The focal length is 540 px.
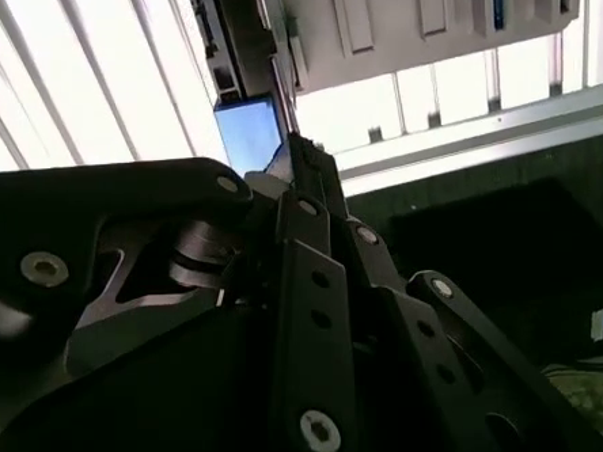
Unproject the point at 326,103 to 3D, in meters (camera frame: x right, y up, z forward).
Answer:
(0.016, 0.079, 0.348)

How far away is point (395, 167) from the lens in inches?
14.96

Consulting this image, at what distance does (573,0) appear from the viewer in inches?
11.55

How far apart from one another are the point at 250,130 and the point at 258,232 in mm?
79

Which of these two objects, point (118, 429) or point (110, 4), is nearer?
point (118, 429)

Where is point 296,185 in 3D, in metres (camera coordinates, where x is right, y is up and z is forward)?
(-0.001, 0.010, 0.137)

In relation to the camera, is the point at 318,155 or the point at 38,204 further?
the point at 318,155

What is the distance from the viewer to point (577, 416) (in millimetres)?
101

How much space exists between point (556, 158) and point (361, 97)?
3.615ft

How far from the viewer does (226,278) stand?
0.110 m

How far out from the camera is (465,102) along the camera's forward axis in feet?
1.164

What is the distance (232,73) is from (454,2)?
0.607 feet

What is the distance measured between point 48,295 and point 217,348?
0.025m

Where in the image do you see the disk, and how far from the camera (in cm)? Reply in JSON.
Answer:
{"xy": [216, 15], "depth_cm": 16.7}

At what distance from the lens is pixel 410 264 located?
4.283 feet

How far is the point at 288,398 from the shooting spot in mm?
67

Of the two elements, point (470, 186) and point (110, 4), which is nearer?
point (110, 4)

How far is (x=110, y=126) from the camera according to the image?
34.7 centimetres
